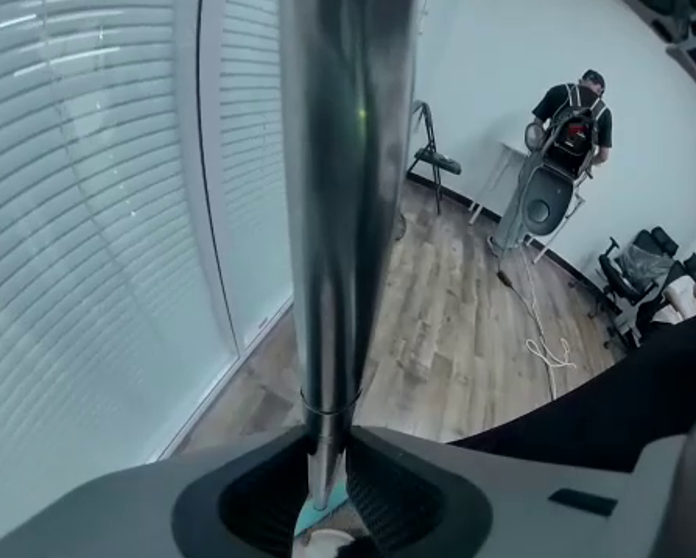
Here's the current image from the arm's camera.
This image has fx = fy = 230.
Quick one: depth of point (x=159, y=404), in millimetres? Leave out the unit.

358

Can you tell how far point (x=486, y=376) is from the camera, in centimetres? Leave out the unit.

81.5

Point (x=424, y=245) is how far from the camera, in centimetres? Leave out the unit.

137.5

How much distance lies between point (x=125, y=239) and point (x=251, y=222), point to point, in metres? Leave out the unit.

0.268

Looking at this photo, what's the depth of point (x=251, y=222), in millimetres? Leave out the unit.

476

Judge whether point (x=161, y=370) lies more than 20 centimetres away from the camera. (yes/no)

yes

